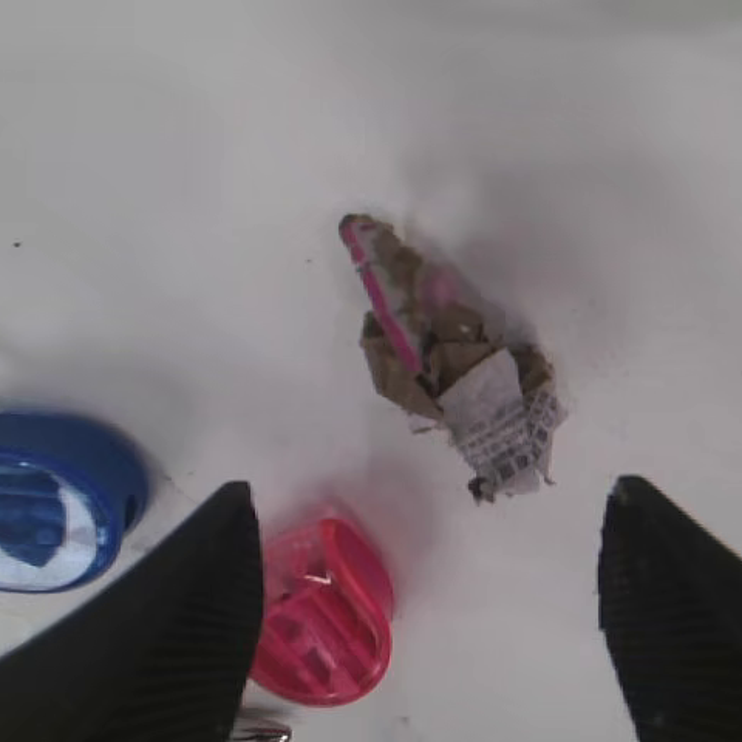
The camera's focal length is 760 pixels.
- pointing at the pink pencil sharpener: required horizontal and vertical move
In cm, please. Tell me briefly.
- Go 2.3 centimeters left and 5.4 centimeters down.
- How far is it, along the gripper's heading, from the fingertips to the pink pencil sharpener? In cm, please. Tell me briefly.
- 3.3 centimeters ahead.
